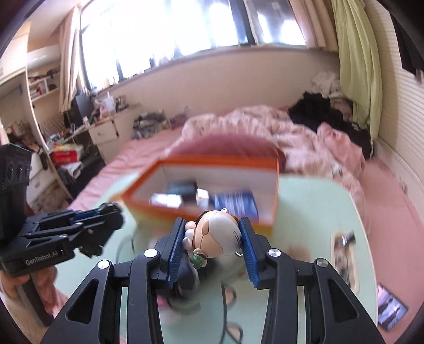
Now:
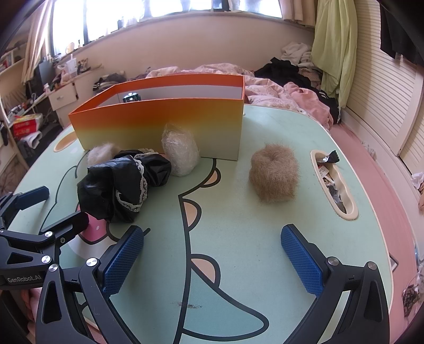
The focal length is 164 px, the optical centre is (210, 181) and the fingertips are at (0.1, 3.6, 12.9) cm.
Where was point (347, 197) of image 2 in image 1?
[353, 278]
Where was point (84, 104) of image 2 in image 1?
[134, 186]
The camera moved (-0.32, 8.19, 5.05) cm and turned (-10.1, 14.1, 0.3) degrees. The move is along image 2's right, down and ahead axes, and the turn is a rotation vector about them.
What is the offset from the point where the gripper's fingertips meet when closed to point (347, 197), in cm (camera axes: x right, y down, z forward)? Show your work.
In image 1: (353, 278)
Lens distortion: too large to triangulate
Estimated depth ≈ 13.5 cm
Right of the camera ≈ 15.2 cm
Down from the camera ≈ 1.7 cm
From the fingertips = (right, down, depth) - fingertips = (15.2, 1.7, 13.5) - (0.1, 3.6, 12.9) = (15.1, -1.9, 0.6) cm
Between the fingers? no
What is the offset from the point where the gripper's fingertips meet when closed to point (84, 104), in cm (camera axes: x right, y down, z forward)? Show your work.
In image 1: (134, 186)
Lens distortion: too large to triangulate
Estimated depth ≈ 18.2 cm
Right of the camera ≈ -20.2 cm
Down from the camera ≈ -12.2 cm
From the fingertips = (right, down, depth) - fingertips = (-20.2, -12.2, 18.2) - (0.1, 3.6, 12.9) = (-20.3, -15.8, 5.3) cm
Between the fingers? no
